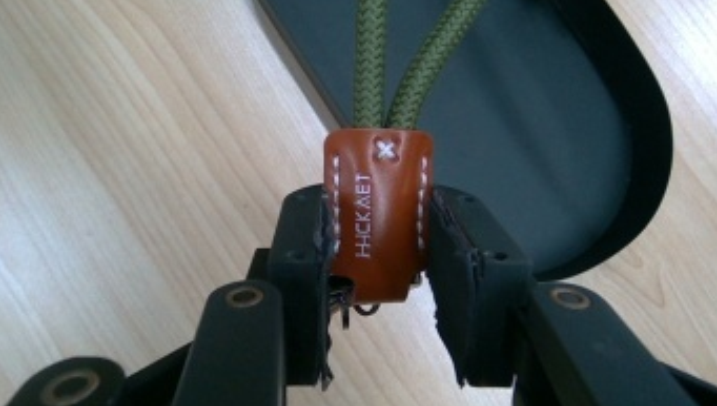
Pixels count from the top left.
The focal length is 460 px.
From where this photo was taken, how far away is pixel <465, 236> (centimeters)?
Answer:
around 8cm
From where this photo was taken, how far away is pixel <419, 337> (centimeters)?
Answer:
around 25cm
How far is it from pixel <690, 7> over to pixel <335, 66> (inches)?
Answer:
around 9in
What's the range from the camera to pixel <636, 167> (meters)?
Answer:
around 0.27m
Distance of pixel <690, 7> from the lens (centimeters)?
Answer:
around 28cm
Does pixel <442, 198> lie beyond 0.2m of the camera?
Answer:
no
